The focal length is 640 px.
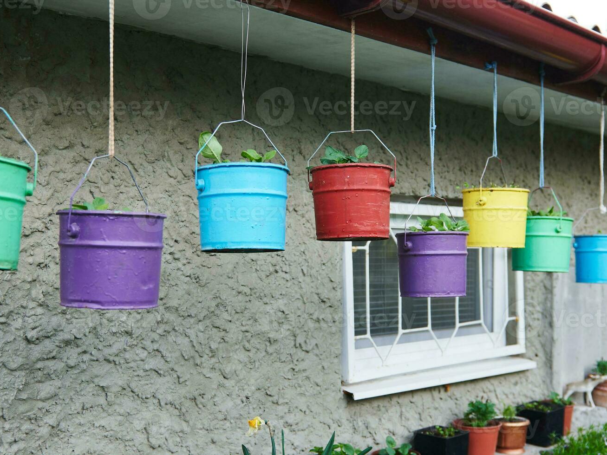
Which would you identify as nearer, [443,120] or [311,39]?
[311,39]

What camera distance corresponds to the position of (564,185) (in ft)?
17.1

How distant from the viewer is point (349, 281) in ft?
11.9

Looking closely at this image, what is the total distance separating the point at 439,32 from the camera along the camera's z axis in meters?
3.03

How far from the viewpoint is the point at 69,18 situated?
263 cm

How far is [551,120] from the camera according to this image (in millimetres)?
4942

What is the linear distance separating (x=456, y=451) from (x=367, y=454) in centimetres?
58

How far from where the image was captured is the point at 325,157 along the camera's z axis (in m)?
2.46

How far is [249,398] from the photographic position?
3140 millimetres

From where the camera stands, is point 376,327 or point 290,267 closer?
point 290,267

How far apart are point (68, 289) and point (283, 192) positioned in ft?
2.48

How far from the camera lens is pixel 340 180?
2351mm

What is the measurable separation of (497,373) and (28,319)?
10.4 feet

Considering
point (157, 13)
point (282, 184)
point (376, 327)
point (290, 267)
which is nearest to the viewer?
point (282, 184)

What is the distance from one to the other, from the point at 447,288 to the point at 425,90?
1746mm

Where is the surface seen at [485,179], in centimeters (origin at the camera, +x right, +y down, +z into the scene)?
(127, -34, 447)

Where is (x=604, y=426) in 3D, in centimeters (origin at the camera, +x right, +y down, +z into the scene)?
(226, 149, 479)

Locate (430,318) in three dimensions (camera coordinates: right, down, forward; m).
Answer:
(0.85, 0.61, 4.27)

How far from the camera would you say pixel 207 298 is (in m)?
3.02

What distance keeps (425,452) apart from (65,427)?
2.14m

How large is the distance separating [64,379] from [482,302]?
3.11 metres

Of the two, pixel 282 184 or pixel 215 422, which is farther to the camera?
pixel 215 422

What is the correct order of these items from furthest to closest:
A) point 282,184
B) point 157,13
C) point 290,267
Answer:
point 290,267 → point 157,13 → point 282,184
